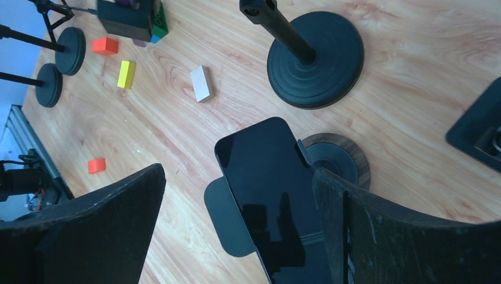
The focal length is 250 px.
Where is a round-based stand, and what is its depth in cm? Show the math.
Pixel: (70, 57)
Edges: (67, 74), (74, 27)
Apparent size = √((74 - 67)² + (74 - 27)²) = 48 px
Actual size ≈ 10.8 cm
Depth = focal length × actual size / apparent size = 250 × 10.8 / 48 = 56.2 cm
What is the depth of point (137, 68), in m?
0.471
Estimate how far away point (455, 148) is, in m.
0.230
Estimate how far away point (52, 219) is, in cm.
7.1
